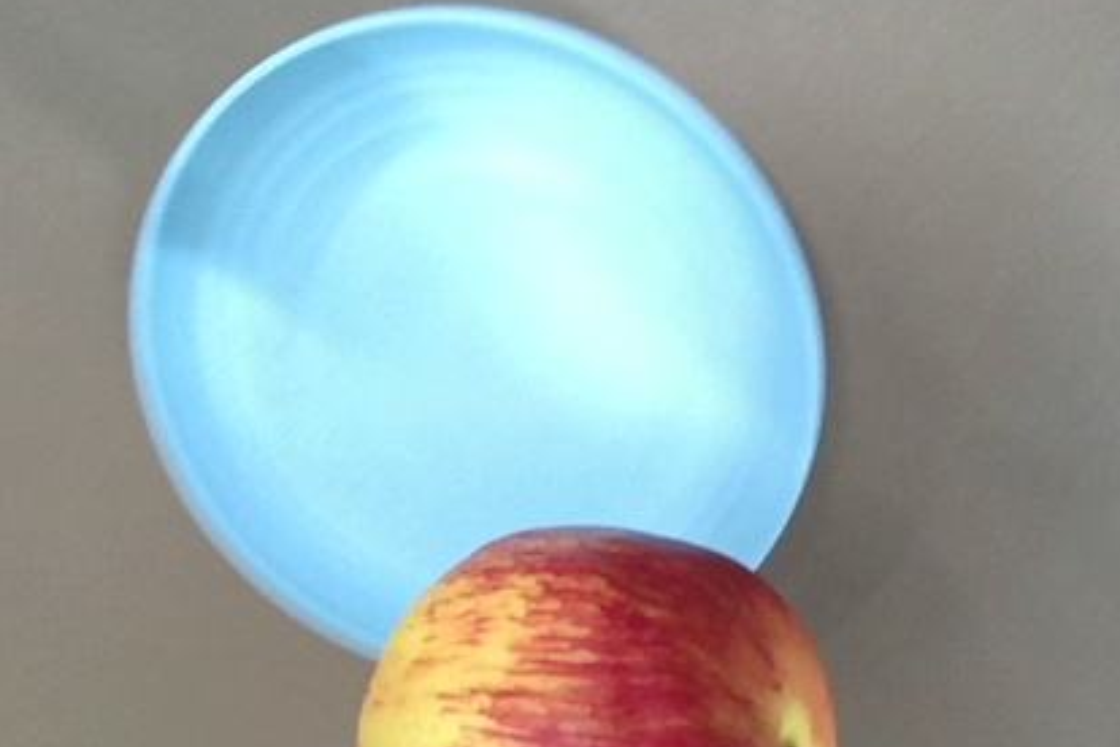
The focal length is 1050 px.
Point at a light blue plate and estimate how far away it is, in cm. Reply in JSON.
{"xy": [472, 290], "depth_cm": 30.7}
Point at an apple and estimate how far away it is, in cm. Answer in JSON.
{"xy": [599, 729], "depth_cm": 13.3}
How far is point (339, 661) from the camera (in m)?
0.378
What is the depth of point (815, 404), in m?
0.297
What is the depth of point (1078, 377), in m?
0.307
